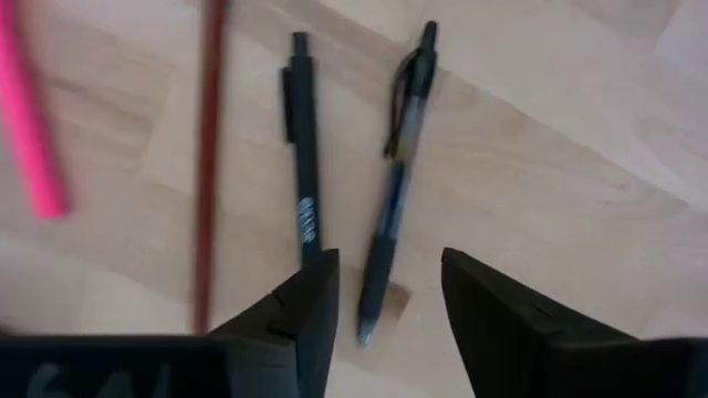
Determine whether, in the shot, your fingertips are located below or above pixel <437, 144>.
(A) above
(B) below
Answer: (B) below
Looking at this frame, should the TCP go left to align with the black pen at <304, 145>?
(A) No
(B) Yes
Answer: (B) Yes
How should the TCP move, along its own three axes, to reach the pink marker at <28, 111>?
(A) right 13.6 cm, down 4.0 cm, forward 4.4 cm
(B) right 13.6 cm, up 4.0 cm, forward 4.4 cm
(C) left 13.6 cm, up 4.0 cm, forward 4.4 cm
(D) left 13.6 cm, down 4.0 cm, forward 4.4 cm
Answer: (C) left 13.6 cm, up 4.0 cm, forward 4.4 cm
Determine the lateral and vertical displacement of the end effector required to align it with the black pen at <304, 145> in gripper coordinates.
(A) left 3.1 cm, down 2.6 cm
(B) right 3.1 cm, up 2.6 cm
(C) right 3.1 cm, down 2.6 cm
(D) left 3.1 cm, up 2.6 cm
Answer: (D) left 3.1 cm, up 2.6 cm
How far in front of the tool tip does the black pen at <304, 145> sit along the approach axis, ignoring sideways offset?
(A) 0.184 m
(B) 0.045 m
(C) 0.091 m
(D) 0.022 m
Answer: (B) 0.045 m
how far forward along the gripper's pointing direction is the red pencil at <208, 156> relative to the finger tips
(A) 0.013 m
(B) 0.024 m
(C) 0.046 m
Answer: (C) 0.046 m
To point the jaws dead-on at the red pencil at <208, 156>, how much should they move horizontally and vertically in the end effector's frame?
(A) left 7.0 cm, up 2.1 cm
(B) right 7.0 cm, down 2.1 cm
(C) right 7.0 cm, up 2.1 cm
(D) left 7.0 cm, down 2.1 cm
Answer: (A) left 7.0 cm, up 2.1 cm
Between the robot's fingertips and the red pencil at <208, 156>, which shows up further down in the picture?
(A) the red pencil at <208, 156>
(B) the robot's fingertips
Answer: (B) the robot's fingertips
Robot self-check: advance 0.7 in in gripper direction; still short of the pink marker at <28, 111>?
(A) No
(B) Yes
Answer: (B) Yes
